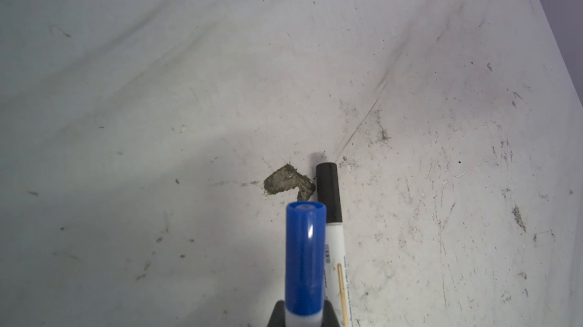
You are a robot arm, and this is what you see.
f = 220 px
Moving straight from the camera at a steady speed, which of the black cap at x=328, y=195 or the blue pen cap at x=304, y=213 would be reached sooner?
the blue pen cap
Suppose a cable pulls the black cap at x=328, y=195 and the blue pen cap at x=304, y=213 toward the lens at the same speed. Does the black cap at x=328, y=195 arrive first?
no
